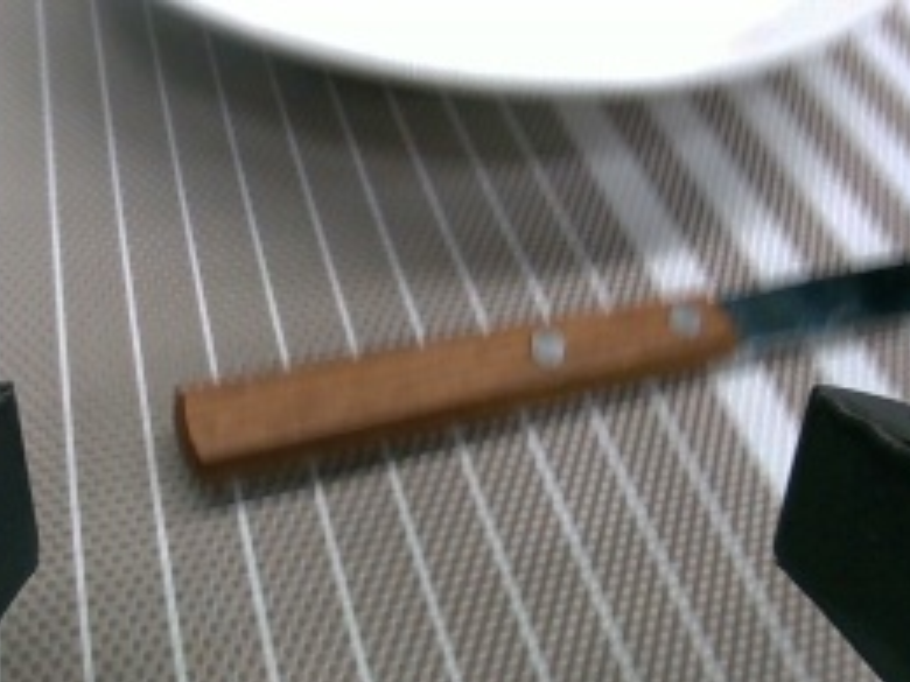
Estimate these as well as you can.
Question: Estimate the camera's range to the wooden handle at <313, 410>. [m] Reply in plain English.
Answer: The distance from the camera to the wooden handle at <313, 410> is 0.119 m.

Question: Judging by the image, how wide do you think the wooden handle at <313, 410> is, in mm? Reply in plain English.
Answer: The physical width of the wooden handle at <313, 410> comes out to 13 mm.

